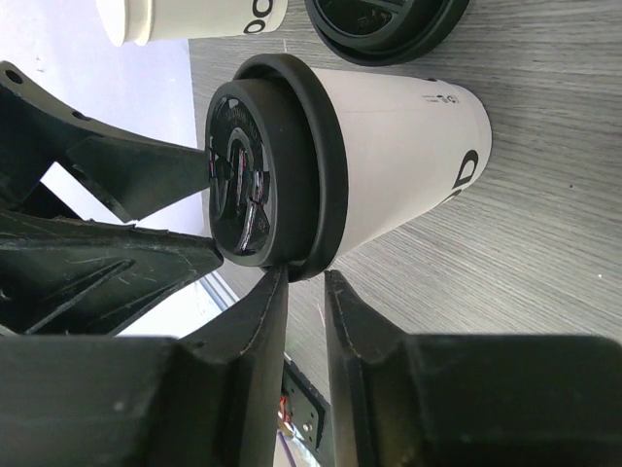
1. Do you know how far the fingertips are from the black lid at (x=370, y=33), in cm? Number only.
12.7
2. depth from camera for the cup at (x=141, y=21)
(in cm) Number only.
24.9
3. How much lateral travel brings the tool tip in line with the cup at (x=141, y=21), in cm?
left 11.1
